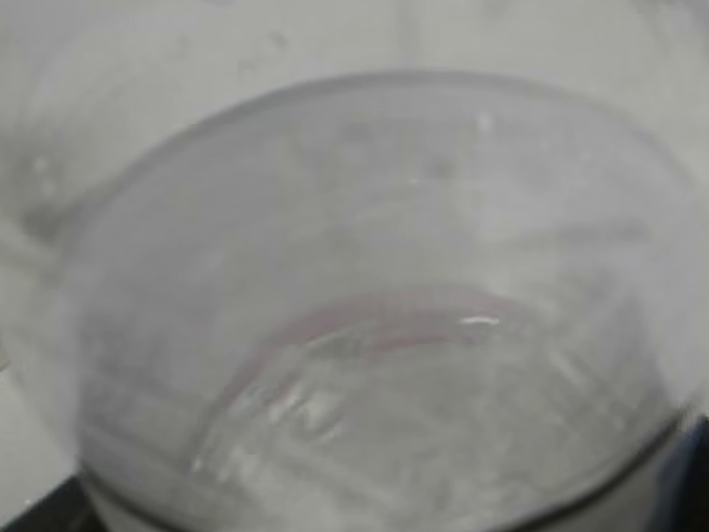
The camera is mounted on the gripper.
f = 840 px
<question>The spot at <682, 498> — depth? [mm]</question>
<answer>100 mm</answer>
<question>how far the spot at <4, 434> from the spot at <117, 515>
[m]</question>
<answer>0.159 m</answer>
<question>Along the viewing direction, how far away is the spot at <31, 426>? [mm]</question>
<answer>241 mm</answer>
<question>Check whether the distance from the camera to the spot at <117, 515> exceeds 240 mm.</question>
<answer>No</answer>
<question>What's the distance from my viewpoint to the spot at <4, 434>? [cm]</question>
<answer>24.1 cm</answer>
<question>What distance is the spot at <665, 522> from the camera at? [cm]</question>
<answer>10.5 cm</answer>
